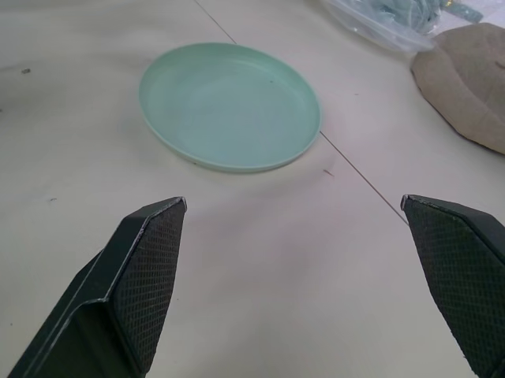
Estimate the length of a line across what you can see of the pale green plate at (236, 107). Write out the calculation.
Real size ≈ 20.0 cm
Edges: (142, 107), (319, 107)
Apparent size = 319 − 142 = 177 px
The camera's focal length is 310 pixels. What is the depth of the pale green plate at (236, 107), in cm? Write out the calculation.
Distance from the camera = focal length × real size ÷ apparent size = 310 × 20.0 ÷ 177 = 35.0 cm
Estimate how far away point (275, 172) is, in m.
0.309
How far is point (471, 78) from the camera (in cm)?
41.8
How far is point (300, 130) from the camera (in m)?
0.349
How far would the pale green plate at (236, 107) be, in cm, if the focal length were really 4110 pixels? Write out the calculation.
Distance from the camera = focal length × real size ÷ apparent size = 4110 × 20.0 ÷ 177 = 464.4 cm
